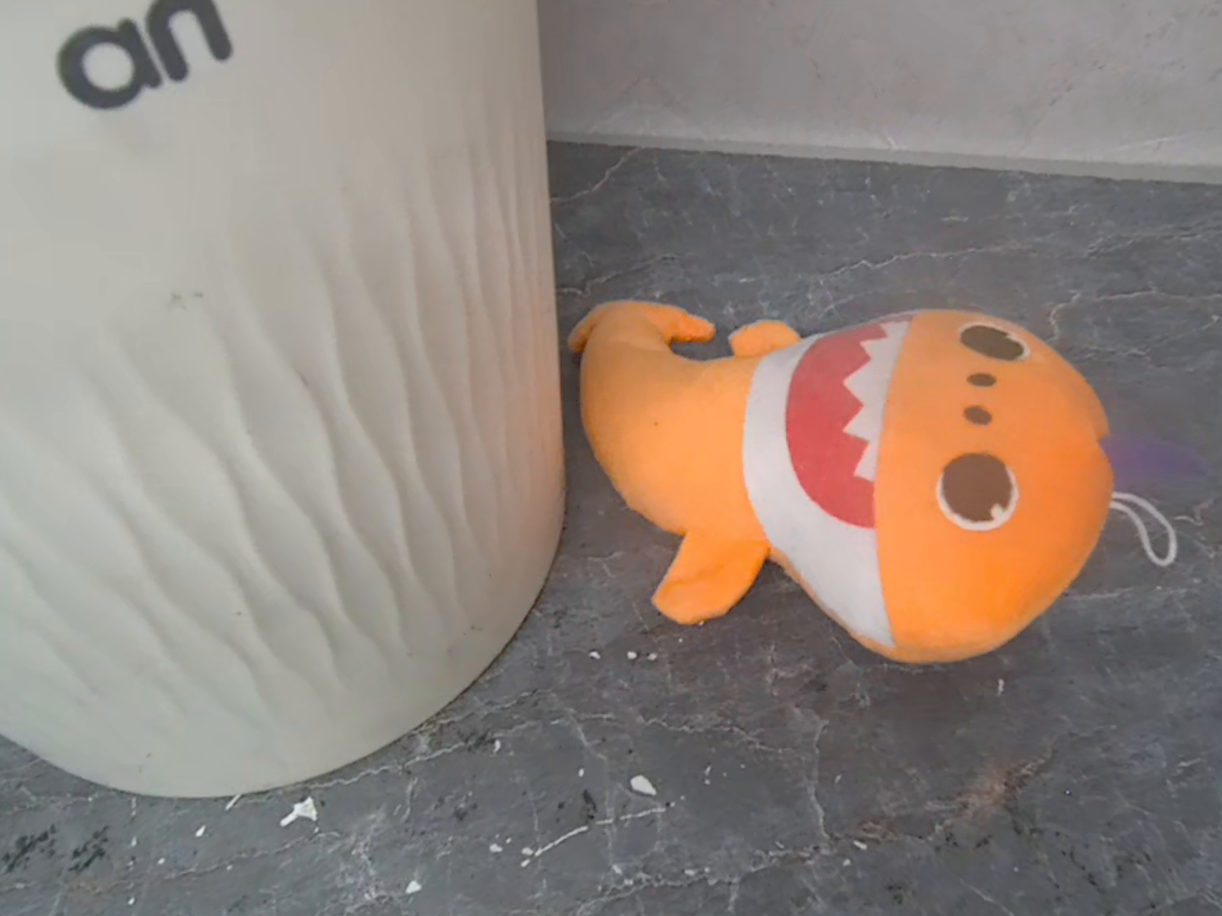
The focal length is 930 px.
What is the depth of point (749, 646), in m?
0.347
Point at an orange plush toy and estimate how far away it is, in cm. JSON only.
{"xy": [894, 457], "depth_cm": 28.2}
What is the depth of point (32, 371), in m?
0.152
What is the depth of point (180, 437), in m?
0.179
